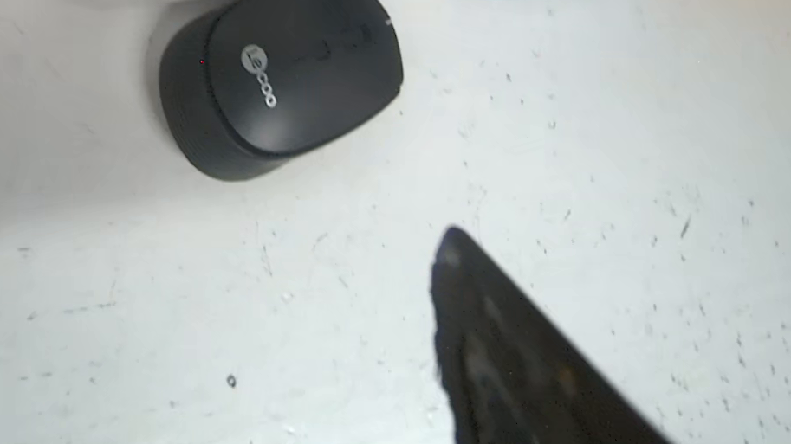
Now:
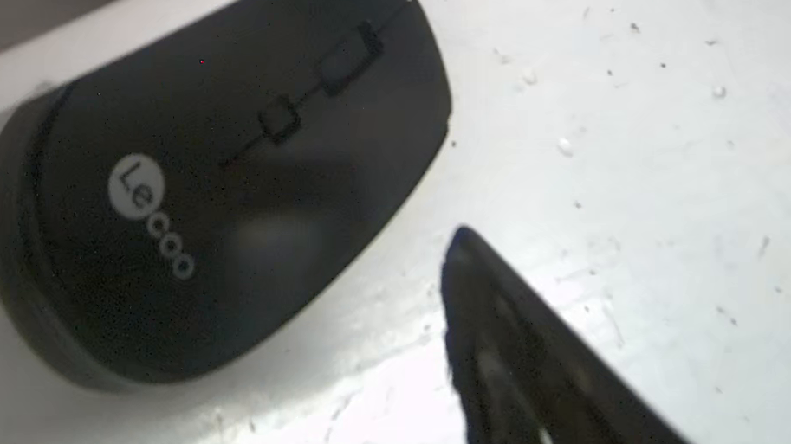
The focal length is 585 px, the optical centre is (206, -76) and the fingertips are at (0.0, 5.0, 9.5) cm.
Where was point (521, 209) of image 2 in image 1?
[433, 157]
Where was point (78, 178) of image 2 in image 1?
[228, 46]
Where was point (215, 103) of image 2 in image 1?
[293, 33]
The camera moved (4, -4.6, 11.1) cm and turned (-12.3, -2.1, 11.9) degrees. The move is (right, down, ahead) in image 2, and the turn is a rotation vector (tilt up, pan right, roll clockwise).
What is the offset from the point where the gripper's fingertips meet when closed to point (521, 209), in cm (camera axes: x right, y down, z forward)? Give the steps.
Match in image 1: (433, 157)
Lens distortion: small
Without the rotation = (433, 157) rotated by (12.3, 2.1, -11.9) degrees = (475, -27)
Shift in y = -27 - 209 = -236 px
Pixels from centre = -27 - (-76) = 49 px
Depth = (focal length · move down - pixels from centre · move ahead) / shift = (585 · (-4.6) - 49 · 11.1) / (-236) = (-2691 - 543.9) / (-236) = -3234.9 / (-236) = 13.7 cm
Right of the camera ≈ 7.4 cm
Down from the camera ≈ 6.3 cm
From the fingertips = (right, down, depth) - fingertips = (7.4, 6.3, 13.7) - (0.0, 5.0, 9.5) = (7.4, 1.3, 4.2) cm
Would the fingertips close on that exact spot? no
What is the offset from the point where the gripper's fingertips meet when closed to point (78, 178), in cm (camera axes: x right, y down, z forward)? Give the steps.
Match in image 1: (228, 46)
Lens distortion: small
Without the rotation = (228, 46) rotated by (12.3, 2.1, -11.9) degrees = (260, -89)
Shift in y = -89 - 178 = -267 px
Pixels from centre = -89 - (-76) = -13 px
Depth = (focal length · move down - pixels from centre · move ahead) / shift = (585 · (-4.6) - (-13) · 11.1) / (-267) = (-2691 - (-144.3)) / (-267) = -2546.7 / (-267) = 9.5 cm
Right of the camera ≈ -2.1 cm
Down from the camera ≈ 3.9 cm
From the fingertips = (right, down, depth) - fingertips = (-2.1, 3.9, 9.5) - (0.0, 5.0, 9.5) = (-2.1, -1.1, 0.0) cm
Would the fingertips close on that exact spot? maybe
